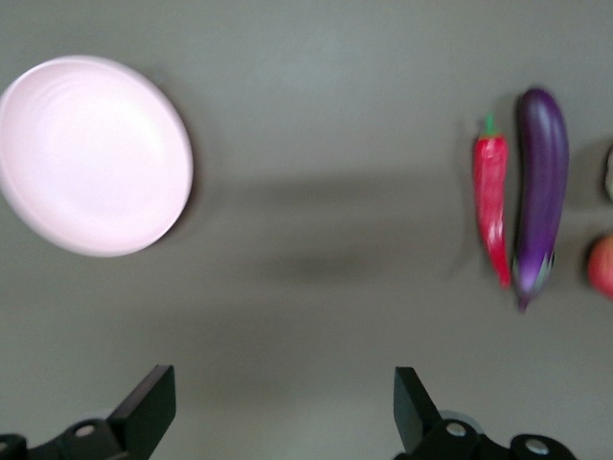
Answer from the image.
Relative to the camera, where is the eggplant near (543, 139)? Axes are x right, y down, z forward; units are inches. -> (9.2, -3.7, 14.5)
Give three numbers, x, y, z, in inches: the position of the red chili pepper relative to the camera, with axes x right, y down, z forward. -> (7.4, -2.7, 15.2)
